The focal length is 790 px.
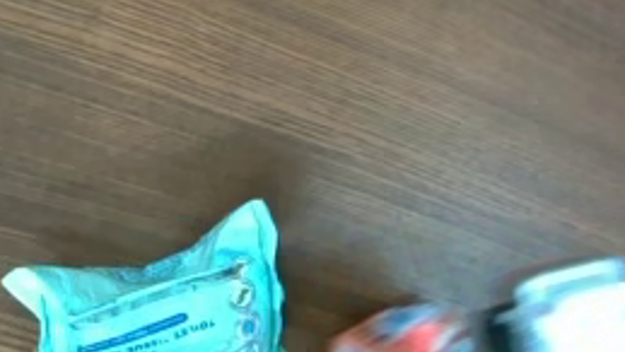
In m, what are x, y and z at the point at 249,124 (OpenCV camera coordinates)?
(-0.032, -0.025, 0.384)

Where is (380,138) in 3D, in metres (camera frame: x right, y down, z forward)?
(0.032, -0.019, 0.417)

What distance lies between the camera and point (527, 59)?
1.486ft

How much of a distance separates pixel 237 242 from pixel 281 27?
0.360 ft

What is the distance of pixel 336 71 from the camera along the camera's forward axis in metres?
0.402

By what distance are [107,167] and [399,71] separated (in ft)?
0.523

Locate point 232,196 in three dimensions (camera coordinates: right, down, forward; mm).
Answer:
(-40, 10, 384)

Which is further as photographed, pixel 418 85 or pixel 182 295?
pixel 418 85

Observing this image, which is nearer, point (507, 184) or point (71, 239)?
point (71, 239)

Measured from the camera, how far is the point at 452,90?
0.434 metres

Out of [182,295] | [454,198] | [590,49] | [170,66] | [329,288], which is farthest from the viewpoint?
[590,49]

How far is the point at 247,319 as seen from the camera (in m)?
0.352

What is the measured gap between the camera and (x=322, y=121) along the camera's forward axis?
0.402 meters

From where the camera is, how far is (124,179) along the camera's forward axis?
358 mm

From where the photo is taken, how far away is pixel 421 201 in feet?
1.417

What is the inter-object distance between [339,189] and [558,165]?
0.136 m

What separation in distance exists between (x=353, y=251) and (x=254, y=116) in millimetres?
90

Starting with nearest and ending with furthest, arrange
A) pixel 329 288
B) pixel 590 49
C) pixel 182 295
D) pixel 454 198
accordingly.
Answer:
pixel 182 295 → pixel 329 288 → pixel 454 198 → pixel 590 49

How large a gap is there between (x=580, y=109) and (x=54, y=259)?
301mm

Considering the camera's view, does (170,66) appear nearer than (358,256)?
Yes

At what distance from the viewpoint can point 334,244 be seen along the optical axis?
412 millimetres

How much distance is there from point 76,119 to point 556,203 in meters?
0.274

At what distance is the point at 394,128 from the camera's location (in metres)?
0.421
